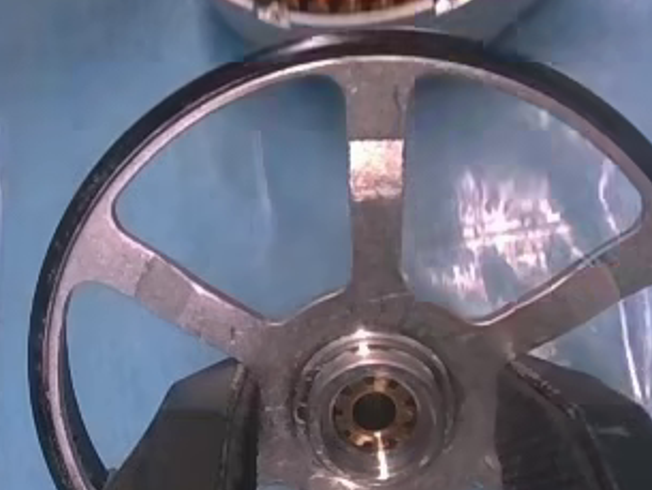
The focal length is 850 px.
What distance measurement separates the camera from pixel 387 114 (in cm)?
10.1

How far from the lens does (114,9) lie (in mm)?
219

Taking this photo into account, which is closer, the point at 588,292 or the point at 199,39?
the point at 588,292

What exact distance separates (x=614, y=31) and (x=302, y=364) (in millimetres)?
121

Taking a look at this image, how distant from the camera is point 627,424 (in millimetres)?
79

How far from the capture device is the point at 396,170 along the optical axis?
4.00 inches

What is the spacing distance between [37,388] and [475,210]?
0.104 meters

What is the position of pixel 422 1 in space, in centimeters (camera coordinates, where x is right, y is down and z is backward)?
(1.9, -4.7, -16.8)

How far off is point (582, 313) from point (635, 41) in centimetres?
10.2

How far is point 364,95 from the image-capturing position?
0.329 ft

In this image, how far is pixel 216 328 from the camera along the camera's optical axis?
0.341ft

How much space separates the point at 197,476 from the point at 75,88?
164 mm

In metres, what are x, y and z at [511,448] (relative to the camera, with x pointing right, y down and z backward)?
(0.022, 0.024, -0.097)

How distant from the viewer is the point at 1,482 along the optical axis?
7.67 inches

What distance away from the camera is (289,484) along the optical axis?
4.11 inches

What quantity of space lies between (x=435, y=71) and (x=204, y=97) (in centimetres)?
2.7

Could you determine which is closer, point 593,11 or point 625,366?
point 625,366

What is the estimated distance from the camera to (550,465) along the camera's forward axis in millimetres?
84

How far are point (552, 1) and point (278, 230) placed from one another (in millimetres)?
78

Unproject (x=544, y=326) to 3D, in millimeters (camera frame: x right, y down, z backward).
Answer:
(26, 10, -103)

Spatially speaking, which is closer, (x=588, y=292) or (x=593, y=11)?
(x=588, y=292)

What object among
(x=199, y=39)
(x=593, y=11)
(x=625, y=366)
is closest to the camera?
(x=625, y=366)

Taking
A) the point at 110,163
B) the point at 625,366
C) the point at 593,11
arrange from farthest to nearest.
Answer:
1. the point at 593,11
2. the point at 625,366
3. the point at 110,163
